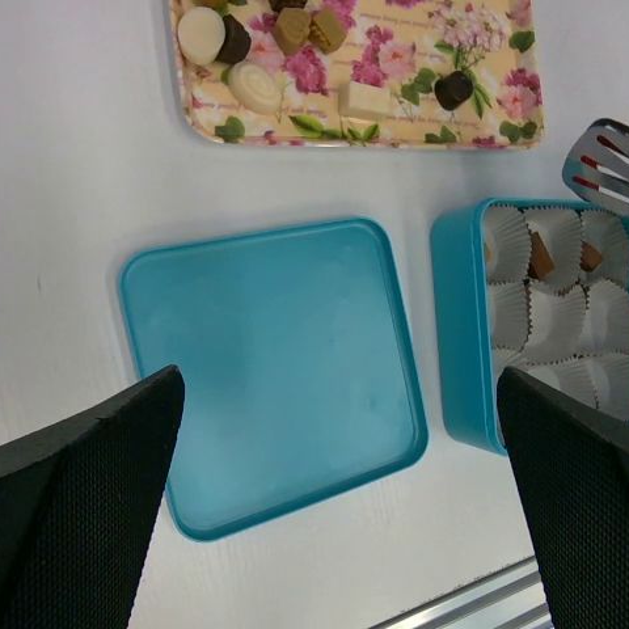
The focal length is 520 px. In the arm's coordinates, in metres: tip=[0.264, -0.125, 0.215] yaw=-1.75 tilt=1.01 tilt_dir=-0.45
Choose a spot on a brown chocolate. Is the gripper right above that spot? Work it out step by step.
Brown chocolate: pixel (290, 32)
Going straight down, the gripper lands at: (219, 368)
Error right in the picture ≈ 0.037 m
Error up in the picture ≈ 0.224 m
Picture right, in the arm's axes = (cos(yaw), sin(yaw)) = (cos(-1.75), sin(-1.75)) = (-0.178, -0.984)
Picture up, in the arm's axes = (-sin(yaw), cos(yaw)) = (0.984, -0.178)
Move = error right × picture right + error up × picture up = 0.037 × (-0.178, -0.984) + 0.224 × (0.984, -0.178) = (0.214, -0.076) m
Goal = tip + move = (0.264, -0.125) + (0.214, -0.076) = (0.478, -0.201) m
Distance to move = √(0.214² + (-0.076)²) = 0.227 m
Lined up (within 0.02 m)? 0.227 ≥ 0.02, so no
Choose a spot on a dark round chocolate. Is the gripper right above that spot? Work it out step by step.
Dark round chocolate: pixel (452, 91)
Going straight down, the gripper lands at: (219, 368)
Error right in the picture ≈ 0.169 m
Error up in the picture ≈ 0.212 m
Picture right, in the arm's axes = (cos(yaw), sin(yaw)) = (cos(-1.75), sin(-1.75)) = (-0.178, -0.984)
Picture up, in the arm's axes = (-sin(yaw), cos(yaw)) = (0.984, -0.178)
Move = error right × picture right + error up × picture up = 0.169 × (-0.178, -0.984) + 0.212 × (0.984, -0.178) = (0.179, -0.204) m
Goal = tip + move = (0.264, -0.125) + (0.179, -0.204) = (0.443, -0.329) m
Distance to move = √(0.179² + (-0.204)²) = 0.271 m
Lined up (within 0.02 m)? 0.271 ≥ 0.02, so no
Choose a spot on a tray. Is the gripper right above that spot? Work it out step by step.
Tray: pixel (404, 42)
Going straight down, the gripper lands at: (219, 368)
Error right in the picture ≈ 0.133 m
Error up in the picture ≈ 0.250 m
Picture right, in the arm's axes = (cos(yaw), sin(yaw)) = (cos(-1.75), sin(-1.75)) = (-0.178, -0.984)
Picture up, in the arm's axes = (-sin(yaw), cos(yaw)) = (0.984, -0.178)
Move = error right × picture right + error up × picture up = 0.133 × (-0.178, -0.984) + 0.250 × (0.984, -0.178) = (0.222, -0.175) m
Goal = tip + move = (0.264, -0.125) + (0.222, -0.175) = (0.486, -0.300) m
Distance to move = √(0.222² + (-0.175)²) = 0.283 m
Lined up (within 0.02 m)? 0.283 ≥ 0.02, so no
